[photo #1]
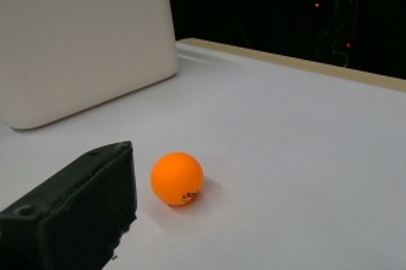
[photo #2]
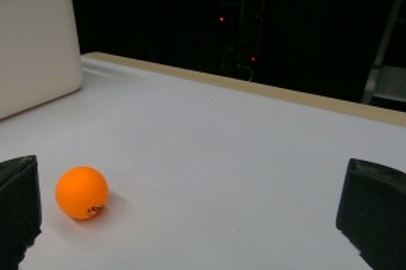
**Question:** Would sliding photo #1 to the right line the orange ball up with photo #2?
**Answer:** no

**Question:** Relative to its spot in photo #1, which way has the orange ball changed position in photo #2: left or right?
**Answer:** left

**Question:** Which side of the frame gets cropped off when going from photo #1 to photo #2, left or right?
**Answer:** left

